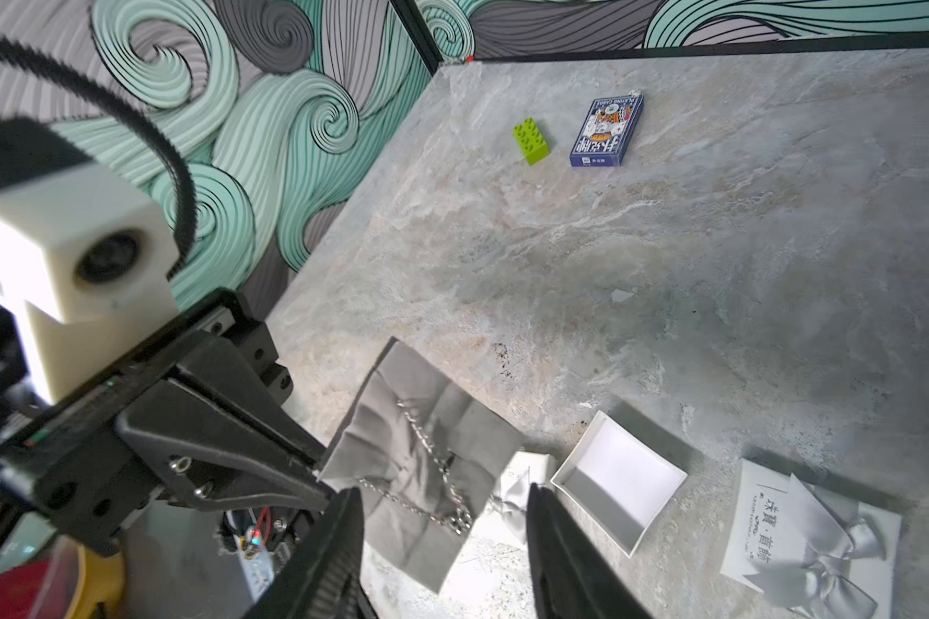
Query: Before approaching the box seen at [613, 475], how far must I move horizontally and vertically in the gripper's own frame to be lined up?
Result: 15.2 centimetres to the right and 17.2 centimetres down
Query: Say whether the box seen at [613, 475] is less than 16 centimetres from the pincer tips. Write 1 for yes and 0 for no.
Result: 0
